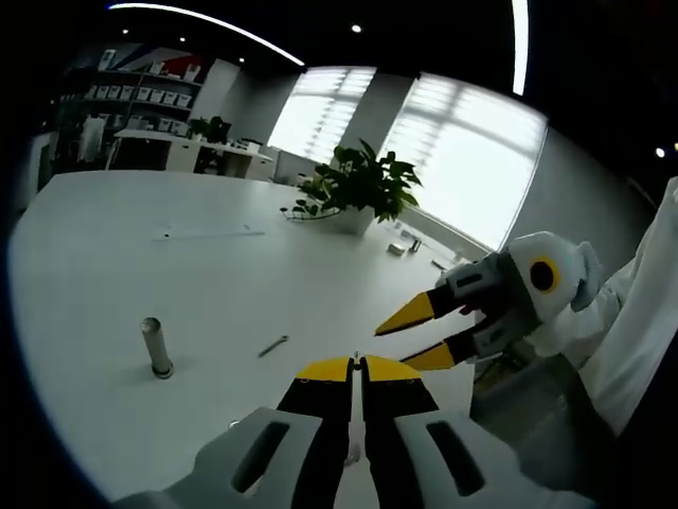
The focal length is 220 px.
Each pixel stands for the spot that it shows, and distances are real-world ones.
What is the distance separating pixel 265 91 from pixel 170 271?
5.429 m

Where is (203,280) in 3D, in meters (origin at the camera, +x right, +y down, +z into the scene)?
(-0.228, 0.033, 0.289)

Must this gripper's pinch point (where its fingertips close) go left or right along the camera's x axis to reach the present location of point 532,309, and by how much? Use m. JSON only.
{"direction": "right", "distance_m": 0.145}

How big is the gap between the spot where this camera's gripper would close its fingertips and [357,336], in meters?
0.235

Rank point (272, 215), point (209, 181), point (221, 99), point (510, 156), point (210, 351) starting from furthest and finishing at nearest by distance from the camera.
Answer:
1. point (221, 99)
2. point (510, 156)
3. point (209, 181)
4. point (272, 215)
5. point (210, 351)

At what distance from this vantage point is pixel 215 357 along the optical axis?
0.194 metres

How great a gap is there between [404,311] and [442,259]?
3.891 feet

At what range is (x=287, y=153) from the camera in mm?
1557

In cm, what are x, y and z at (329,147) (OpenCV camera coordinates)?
(-34.3, -166.1, 307.7)

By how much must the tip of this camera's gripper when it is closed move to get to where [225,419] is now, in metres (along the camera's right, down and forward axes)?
(-0.119, 0.087, 0.024)

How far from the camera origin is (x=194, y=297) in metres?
0.250

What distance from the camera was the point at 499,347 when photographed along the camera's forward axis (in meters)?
0.144

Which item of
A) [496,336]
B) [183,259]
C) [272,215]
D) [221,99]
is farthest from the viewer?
[221,99]

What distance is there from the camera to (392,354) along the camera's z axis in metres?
0.331

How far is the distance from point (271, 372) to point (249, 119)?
5533 mm

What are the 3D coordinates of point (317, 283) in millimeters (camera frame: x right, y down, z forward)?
(-70, 49, 436)

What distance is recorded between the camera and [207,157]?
3.037 m

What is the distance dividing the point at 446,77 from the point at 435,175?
142.8 centimetres

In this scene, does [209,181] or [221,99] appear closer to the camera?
[209,181]

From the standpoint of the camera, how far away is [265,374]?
8.25 inches

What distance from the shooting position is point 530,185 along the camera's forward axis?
1712mm

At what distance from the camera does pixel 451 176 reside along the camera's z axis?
220.7cm

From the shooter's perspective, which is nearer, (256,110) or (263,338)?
(263,338)

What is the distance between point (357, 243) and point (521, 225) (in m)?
2.032

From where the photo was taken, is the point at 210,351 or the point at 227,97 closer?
the point at 210,351

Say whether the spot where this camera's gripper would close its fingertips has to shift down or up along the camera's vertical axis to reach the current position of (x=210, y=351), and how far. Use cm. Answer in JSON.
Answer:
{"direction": "down", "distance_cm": 4.5}

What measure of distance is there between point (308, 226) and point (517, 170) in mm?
2339
